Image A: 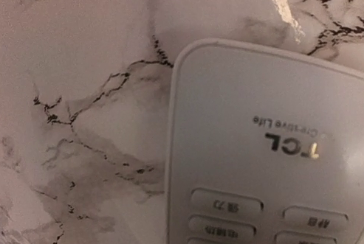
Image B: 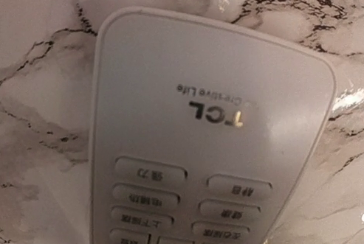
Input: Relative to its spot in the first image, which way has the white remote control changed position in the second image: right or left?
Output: left
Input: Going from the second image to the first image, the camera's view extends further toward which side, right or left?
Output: left
